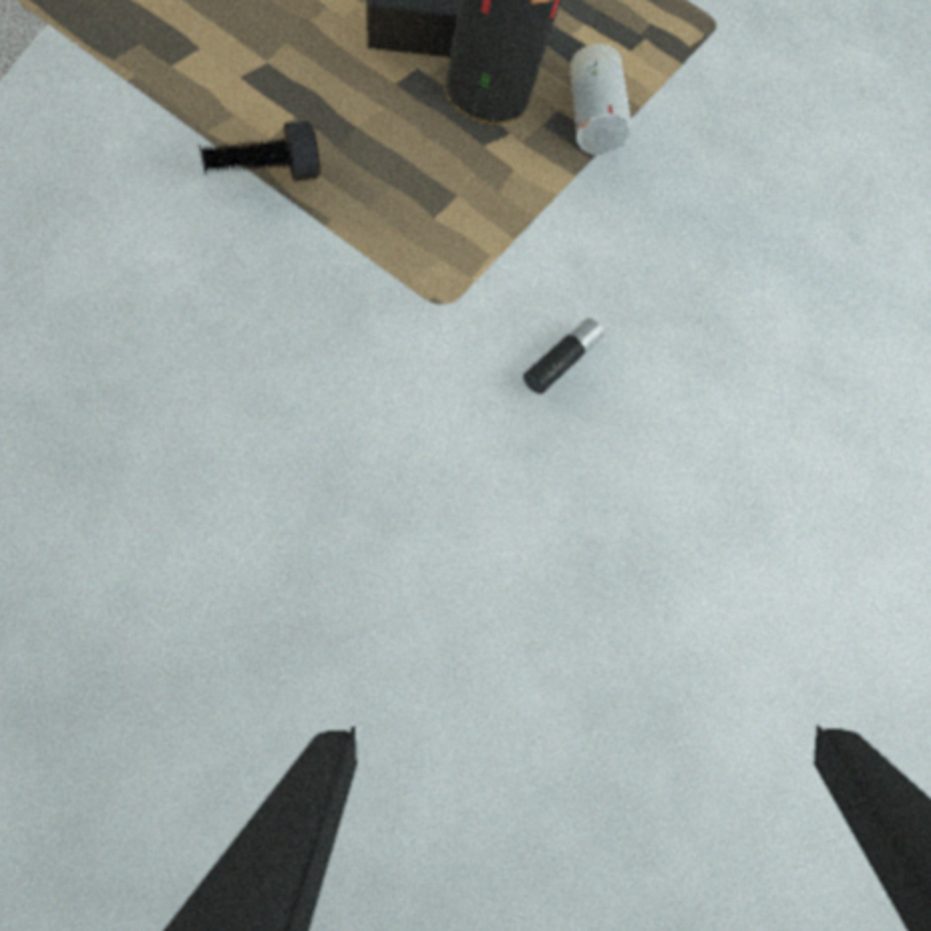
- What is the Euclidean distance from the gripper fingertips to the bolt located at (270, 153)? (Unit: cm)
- Roughly 34.9 centimeters.
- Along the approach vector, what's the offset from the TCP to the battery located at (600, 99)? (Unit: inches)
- Close to 14.4 inches.
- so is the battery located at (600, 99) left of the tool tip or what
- No
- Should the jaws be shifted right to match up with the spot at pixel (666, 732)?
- Yes
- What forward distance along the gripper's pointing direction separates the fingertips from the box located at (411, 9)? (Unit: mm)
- Roughly 376 millimeters.
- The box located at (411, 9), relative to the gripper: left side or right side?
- Confirmed: left.
